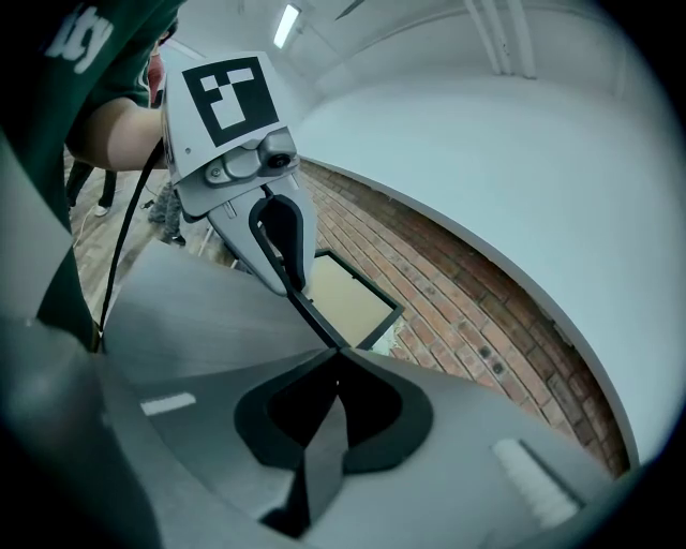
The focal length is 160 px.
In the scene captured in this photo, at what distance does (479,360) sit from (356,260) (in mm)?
705

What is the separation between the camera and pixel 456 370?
1.459 ft

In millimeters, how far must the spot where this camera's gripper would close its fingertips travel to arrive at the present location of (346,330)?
52

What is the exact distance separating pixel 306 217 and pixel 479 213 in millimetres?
582

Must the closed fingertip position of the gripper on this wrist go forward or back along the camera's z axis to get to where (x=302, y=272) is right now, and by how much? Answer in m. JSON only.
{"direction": "forward", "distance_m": 0.056}

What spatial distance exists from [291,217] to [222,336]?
43.0 centimetres

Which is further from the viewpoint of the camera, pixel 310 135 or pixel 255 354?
pixel 310 135

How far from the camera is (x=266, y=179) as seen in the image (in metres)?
0.12

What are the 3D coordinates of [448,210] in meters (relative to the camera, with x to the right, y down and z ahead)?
(0.381, -0.214, 0.508)

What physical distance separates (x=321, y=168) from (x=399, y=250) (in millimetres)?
1343

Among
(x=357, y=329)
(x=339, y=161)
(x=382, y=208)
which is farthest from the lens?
(x=339, y=161)

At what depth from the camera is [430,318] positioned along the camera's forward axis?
0.56m

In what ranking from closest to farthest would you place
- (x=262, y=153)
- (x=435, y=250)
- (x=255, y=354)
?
(x=262, y=153)
(x=255, y=354)
(x=435, y=250)

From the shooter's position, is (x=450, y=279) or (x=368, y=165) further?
(x=368, y=165)

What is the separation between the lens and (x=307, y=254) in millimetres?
164

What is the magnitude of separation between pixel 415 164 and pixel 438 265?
0.49 m

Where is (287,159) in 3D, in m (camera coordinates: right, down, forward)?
(-0.042, -0.084, 0.106)

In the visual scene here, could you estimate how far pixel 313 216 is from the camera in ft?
0.53

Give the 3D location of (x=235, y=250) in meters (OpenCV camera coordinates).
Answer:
(-0.083, -0.015, 0.111)

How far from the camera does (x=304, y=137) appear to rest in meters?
2.03

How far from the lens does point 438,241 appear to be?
2.055ft

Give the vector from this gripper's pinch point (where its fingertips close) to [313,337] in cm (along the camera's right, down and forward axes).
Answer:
(-11.8, 23.1, 54.5)

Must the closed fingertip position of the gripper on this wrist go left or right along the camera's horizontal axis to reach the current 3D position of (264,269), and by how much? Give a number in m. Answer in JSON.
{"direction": "left", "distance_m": 0.060}

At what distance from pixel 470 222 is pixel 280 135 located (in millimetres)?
592

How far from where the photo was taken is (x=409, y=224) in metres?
0.74

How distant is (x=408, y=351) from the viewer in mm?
569

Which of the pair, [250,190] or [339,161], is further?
[339,161]
